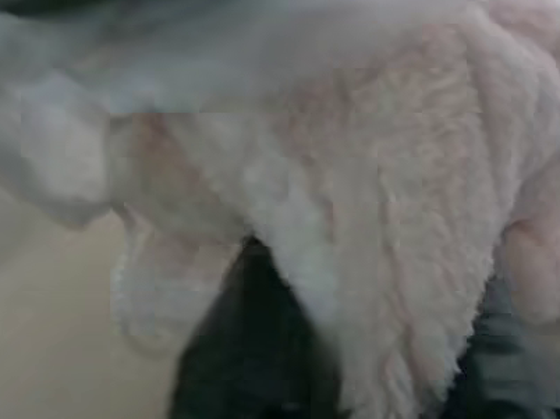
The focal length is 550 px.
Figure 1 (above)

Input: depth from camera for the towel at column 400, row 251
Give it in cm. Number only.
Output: 6.0
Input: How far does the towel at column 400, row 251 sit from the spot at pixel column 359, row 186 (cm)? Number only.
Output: 0.8
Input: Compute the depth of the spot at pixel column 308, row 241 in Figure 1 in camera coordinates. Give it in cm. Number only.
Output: 6.3
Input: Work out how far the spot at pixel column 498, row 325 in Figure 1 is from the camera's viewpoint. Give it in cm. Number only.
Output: 6.0
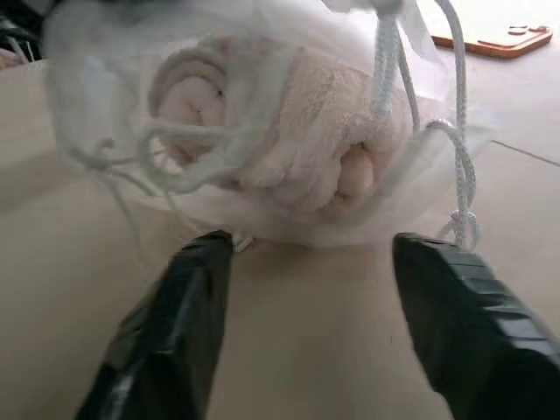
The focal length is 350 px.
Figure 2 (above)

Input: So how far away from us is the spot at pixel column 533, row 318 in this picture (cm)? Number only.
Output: 6.1
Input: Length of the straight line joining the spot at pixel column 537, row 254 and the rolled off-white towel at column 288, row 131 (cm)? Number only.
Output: 12.4
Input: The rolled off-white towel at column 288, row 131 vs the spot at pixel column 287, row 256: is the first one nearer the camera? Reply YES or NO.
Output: YES
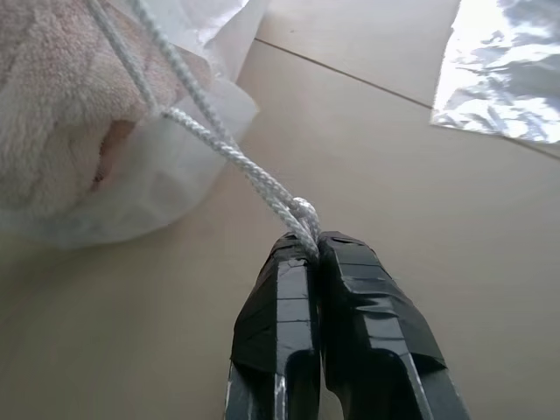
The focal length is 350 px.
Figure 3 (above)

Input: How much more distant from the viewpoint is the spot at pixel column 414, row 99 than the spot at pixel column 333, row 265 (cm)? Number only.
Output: 12.1
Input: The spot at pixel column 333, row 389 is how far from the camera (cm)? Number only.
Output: 6.9
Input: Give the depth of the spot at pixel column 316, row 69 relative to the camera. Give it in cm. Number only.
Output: 21.9
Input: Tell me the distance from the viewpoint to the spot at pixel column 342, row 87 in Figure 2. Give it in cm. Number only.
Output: 10.3
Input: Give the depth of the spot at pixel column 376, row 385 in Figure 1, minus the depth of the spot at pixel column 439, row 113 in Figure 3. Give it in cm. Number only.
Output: -12.5
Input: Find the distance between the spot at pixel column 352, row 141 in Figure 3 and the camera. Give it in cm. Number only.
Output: 18.3
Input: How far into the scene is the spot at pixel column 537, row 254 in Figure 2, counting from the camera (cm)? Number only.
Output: 14.6
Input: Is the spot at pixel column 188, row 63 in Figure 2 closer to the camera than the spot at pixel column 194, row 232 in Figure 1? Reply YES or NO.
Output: NO
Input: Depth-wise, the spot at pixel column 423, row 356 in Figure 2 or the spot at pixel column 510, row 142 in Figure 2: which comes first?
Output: spot at pixel column 423, row 356 in Figure 2
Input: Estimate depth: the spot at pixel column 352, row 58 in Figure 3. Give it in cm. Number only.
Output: 21.9
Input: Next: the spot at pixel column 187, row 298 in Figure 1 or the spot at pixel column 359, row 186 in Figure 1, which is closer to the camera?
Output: spot at pixel column 359, row 186 in Figure 1
